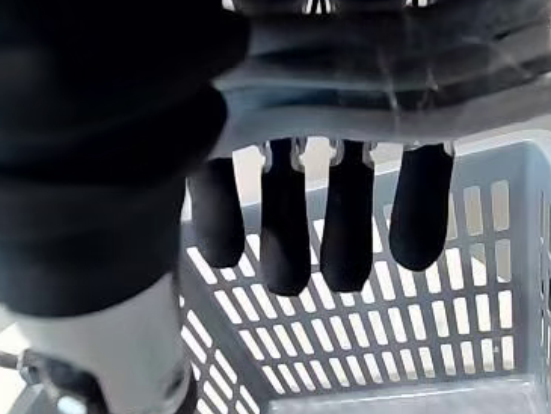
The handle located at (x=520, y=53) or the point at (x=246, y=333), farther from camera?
The point at (x=246, y=333)
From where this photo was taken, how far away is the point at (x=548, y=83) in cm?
7.1 cm
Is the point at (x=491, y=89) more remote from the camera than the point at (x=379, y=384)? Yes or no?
No
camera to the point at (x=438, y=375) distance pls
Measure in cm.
37.3 cm
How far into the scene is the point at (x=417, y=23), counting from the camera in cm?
7.4 cm
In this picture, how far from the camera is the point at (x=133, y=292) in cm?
6.6 cm
